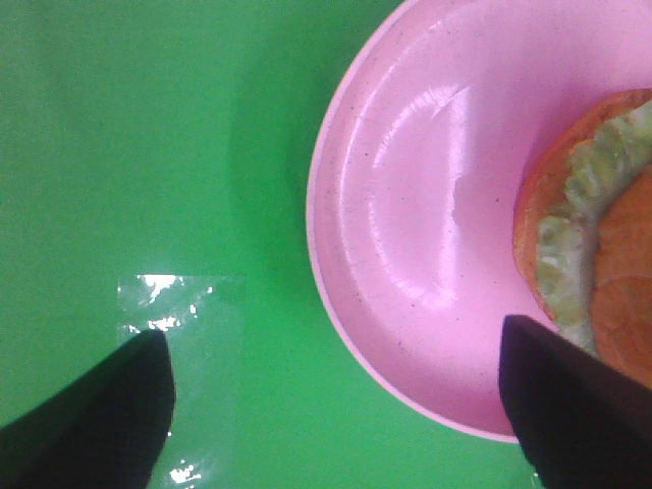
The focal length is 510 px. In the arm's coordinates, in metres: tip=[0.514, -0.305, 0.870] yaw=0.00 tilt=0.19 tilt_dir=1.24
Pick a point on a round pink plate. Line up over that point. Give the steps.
Round pink plate: pixel (408, 204)
Where the gripper would land: (309, 265)
Error right in the image ≈ 0.044 m
Error up in the image ≈ 0.021 m
Image right, in the arm's axes = (cos(yaw), sin(yaw)) = (cos(0.00), sin(0.00)) = (1.000, 0.000)
Image up, in the arm's axes = (-sin(yaw), cos(yaw)) = (0.000, 1.000)
Move = error right * image right + error up * image up = 0.044 * (1.000, 0.000) + 0.021 * (0.000, 1.000) = (0.044, 0.021) m
Goal = tip + move = (0.514, -0.305) + (0.044, 0.021) = (0.558, -0.284) m
Distance to move = sqrt(0.044^2 + 0.021^2) = 0.049 m
Lined up already (within 0.02 m)? 0.049 >= 0.02, so no
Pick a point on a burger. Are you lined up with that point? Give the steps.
Burger: pixel (601, 246)
Where the gripper would land: (309, 265)
Error right in the image ≈ 0.094 m
Error up in the image ≈ 0.016 m
Image right, in the arm's axes = (cos(yaw), sin(yaw)) = (cos(0.00), sin(0.00)) = (1.000, 0.000)
Image up, in the arm's axes = (-sin(yaw), cos(yaw)) = (0.000, 1.000)
Move = error right * image right + error up * image up = 0.094 * (1.000, 0.000) + 0.016 * (0.000, 1.000) = (0.094, 0.016) m
Goal = tip + move = (0.514, -0.305) + (0.094, 0.016) = (0.608, -0.289) m
Distance to move = sqrt(0.094^2 + 0.016^2) = 0.095 m
Lined up (within 0.02 m)? 0.095 >= 0.02, so no
